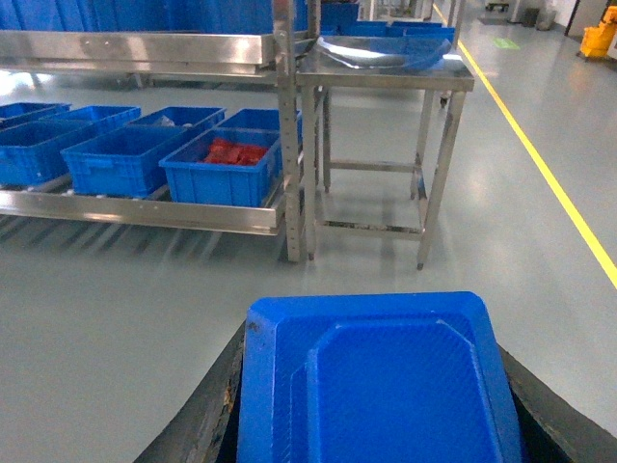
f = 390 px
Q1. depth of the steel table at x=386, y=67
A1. 127 cm.

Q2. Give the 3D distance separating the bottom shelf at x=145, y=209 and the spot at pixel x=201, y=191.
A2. 24 cm.

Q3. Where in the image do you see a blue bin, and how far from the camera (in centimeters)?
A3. x=116, y=163, 140 cm

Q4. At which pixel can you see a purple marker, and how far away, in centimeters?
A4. No purple marker in view.

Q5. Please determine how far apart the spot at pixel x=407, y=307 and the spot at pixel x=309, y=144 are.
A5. 133 cm.

